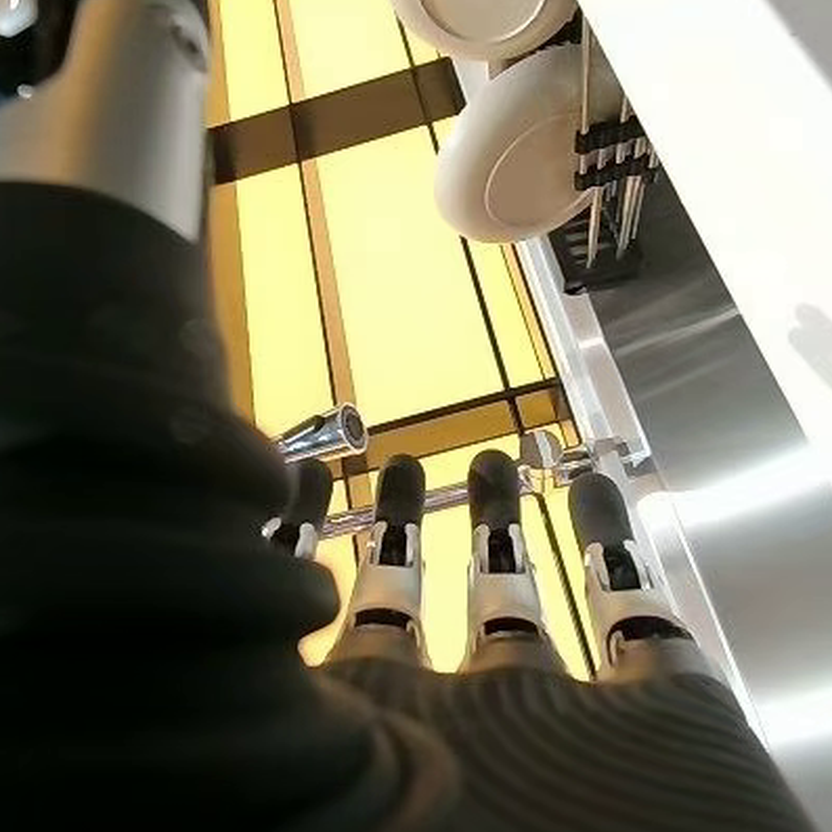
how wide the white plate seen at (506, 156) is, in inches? 4.2
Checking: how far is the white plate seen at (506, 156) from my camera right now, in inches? 20.5
